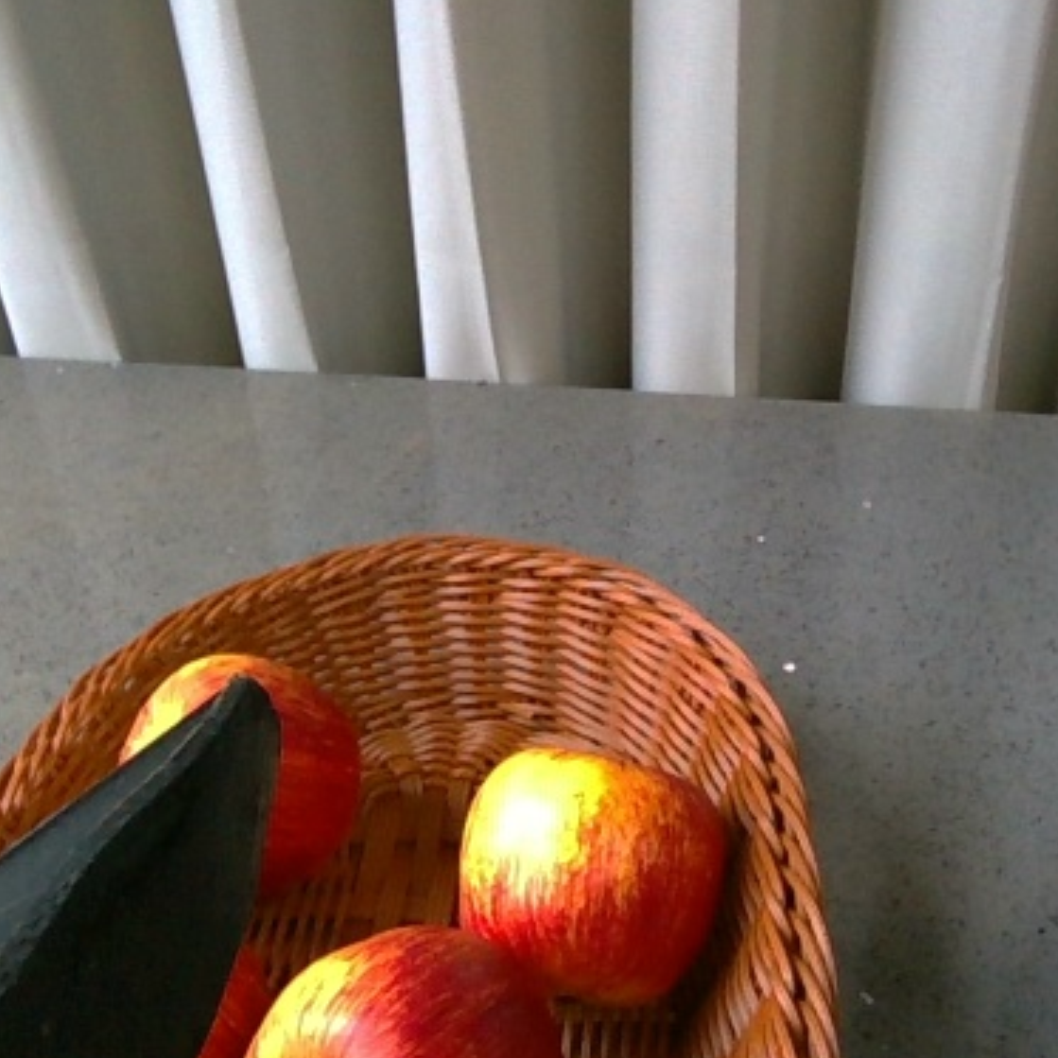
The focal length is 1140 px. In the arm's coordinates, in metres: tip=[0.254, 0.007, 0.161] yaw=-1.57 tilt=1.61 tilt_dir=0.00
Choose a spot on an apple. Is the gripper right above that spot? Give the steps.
Apple: pixel (412, 1039)
Going straight down, the gripper lands: below the image
Gap right in the image ≈ -0.050 m
Gap up in the image ≈ 0.076 m
Image right, in the arm's axes = (cos(yaw), sin(yaw)) = (cos(-1.57), sin(-1.57)) = (0.001, -1.000)
Image up, in the arm's axes = (-sin(yaw), cos(yaw)) = (1.000, 0.001)
Move = gap right × image right + gap up × image up = -0.050 × (0.001, -1.000) + 0.076 × (1.000, 0.001) = (0.076, 0.050) m
New position = tip + move = (0.254, 0.007) + (0.076, 0.050) = (0.330, 0.057) m
Length of the move = √(0.076² + 0.050²) = 0.091 m
Lined up (within 0.02 m)? 0.091 ≥ 0.02, so no
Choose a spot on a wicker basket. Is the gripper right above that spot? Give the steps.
Wicker basket: pixel (463, 648)
Going straight down, the gripper lands: below the image
Gap right in the image ≈ -0.064 m
Gap up in the image ≈ 0.272 m
Image right, in the arm's axes = (cos(yaw), sin(yaw)) = (cos(-1.57), sin(-1.57)) = (0.001, -1.000)
Image up, in the arm's axes = (-sin(yaw), cos(yaw)) = (1.000, 0.001)
Move = gap right × image right + gap up × image up = -0.064 × (0.001, -1.000) + 0.272 × (1.000, 0.001) = (0.272, 0.064) m
New position = tip + move = (0.254, 0.007) + (0.272, 0.064) = (0.526, 0.071) m
Length of the move = √(0.272² + 0.064²) = 0.279 m
Lined up (within 0.02 m)? 0.279 ≥ 0.02, so no
